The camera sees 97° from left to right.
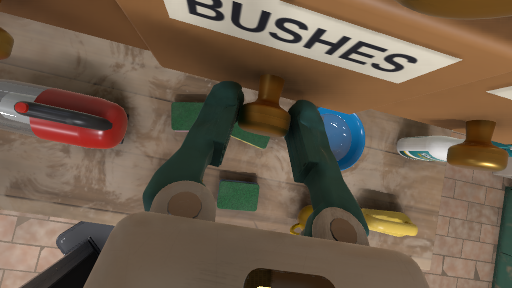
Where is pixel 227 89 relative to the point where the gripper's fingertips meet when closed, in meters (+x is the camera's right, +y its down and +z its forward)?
(-0.017, -0.006, -0.018)

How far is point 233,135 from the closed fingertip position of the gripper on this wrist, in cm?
41.1

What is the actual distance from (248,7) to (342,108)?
97mm

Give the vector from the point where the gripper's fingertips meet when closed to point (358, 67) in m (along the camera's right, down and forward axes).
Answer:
(0.033, -0.009, -0.039)

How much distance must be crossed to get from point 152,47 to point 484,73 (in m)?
0.13

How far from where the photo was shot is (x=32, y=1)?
100 mm

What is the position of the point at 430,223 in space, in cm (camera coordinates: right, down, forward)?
(50.1, 22.8, 64.8)

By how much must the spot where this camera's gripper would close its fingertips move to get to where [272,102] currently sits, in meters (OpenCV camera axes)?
(0.004, -0.001, -0.014)

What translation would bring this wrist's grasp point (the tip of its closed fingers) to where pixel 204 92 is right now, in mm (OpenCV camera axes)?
(-130, -107, 430)

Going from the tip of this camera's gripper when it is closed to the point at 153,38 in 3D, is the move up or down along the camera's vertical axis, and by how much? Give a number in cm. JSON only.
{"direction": "up", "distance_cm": 2.6}

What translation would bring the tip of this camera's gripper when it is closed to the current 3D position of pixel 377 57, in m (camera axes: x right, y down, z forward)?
(0.035, -0.010, -0.048)

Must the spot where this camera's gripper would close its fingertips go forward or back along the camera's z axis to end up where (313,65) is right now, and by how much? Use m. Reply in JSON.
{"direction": "back", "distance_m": 0.032}

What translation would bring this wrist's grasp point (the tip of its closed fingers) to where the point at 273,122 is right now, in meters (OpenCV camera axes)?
(0.004, 0.009, -0.020)

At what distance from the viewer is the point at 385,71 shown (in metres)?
0.08

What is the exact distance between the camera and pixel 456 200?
1.67 metres

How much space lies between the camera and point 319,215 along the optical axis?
0.07m

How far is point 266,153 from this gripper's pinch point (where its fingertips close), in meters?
0.45

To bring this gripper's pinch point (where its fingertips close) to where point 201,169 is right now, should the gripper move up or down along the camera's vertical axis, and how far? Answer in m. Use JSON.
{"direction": "down", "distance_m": 0.028}

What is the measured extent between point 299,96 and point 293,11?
76 millimetres

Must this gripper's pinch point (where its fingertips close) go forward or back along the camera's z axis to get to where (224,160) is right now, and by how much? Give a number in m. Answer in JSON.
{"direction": "forward", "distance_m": 0.434}
